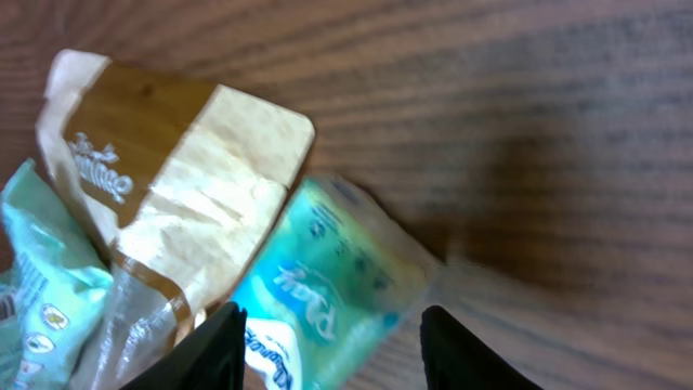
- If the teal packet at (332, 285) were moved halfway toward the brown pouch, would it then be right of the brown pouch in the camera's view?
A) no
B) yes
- B) yes
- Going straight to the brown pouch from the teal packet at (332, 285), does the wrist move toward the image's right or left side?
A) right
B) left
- B) left
